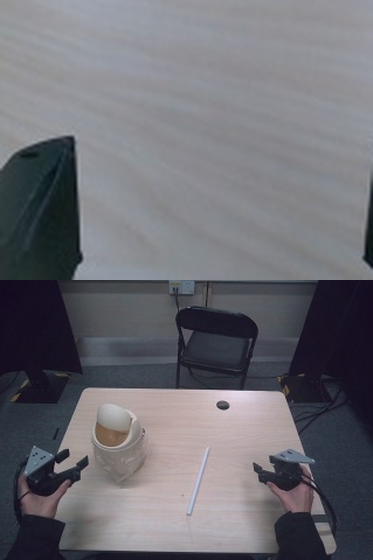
- Is it more than 9 cm from the camera to pixel 339,158?
- Yes
- Estimate the distance from the camera to pixel 286,278. Report lengths in cm. No need to be exact.
- 16 cm
- Which is at less depth: pixel 62,161 or pixel 353,92?
- Pixel 62,161
- If you measured straight from pixel 62,161 to pixel 203,140 with a ruler, what would you get? Report lengths in cm. No need to be exact.
- 10 cm
- What is the depth value of pixel 115,124? Report lengths in cm. No need to be exact.
- 20 cm
- What's the camera's distance to pixel 203,140? Report lengths in cm. No need to be exact.
- 19 cm
- Camera-to-pixel 355,196 range? Report lengths in cm. No need to be exact.
- 18 cm
